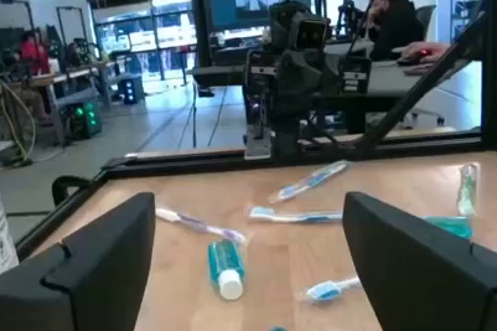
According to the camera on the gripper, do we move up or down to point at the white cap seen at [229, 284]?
For the jaws to point directly at the white cap seen at [229, 284], the camera frame direction is down.
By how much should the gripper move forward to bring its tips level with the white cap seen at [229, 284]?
The fingertips would come level with the white cap seen at [229, 284] after a forward move of 23.0 cm.
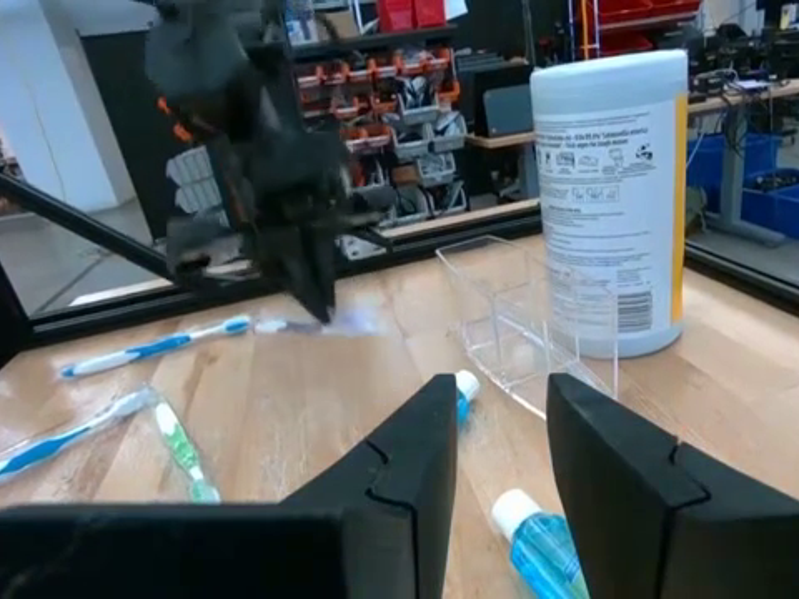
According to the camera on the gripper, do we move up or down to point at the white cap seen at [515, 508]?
For the jaws to point directly at the white cap seen at [515, 508], the camera frame direction is down.
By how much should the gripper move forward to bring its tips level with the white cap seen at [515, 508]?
The fingertips would come level with the white cap seen at [515, 508] after a forward move of 12.3 cm.
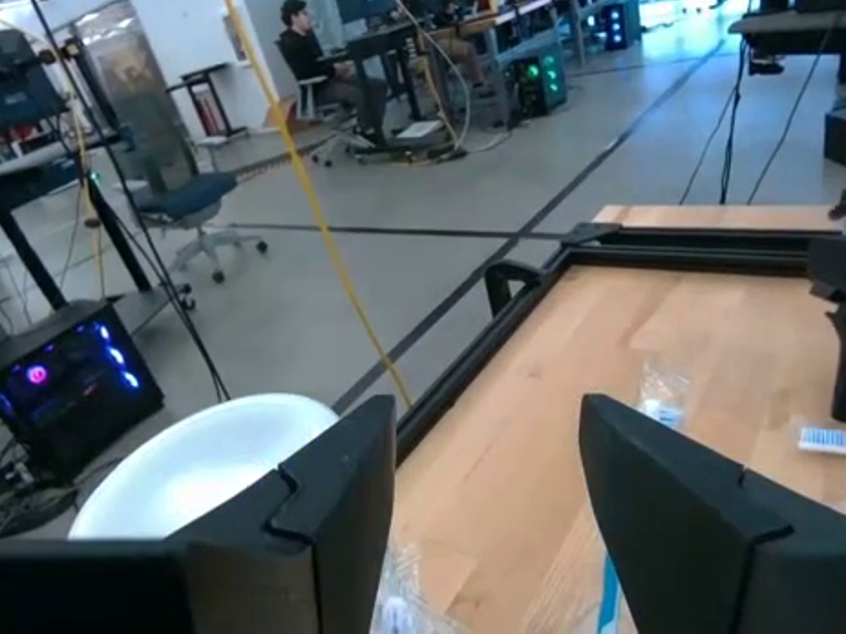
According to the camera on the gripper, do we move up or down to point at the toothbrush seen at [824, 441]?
For the jaws to point directly at the toothbrush seen at [824, 441], the camera frame direction is down.
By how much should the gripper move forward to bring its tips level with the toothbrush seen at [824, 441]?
The fingertips would come level with the toothbrush seen at [824, 441] after a forward move of 26.4 cm.
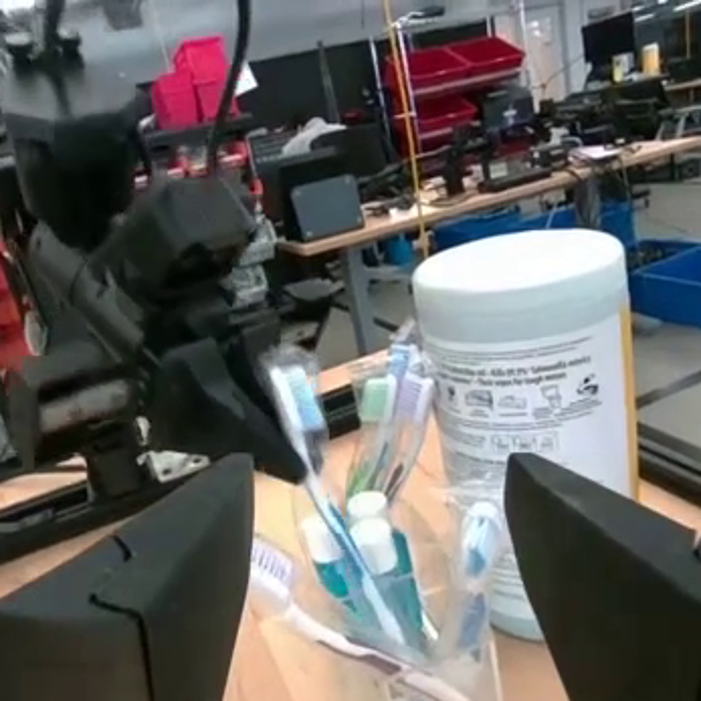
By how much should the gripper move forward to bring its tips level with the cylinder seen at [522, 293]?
The fingertips would come level with the cylinder seen at [522, 293] after a forward move of 19.0 cm.
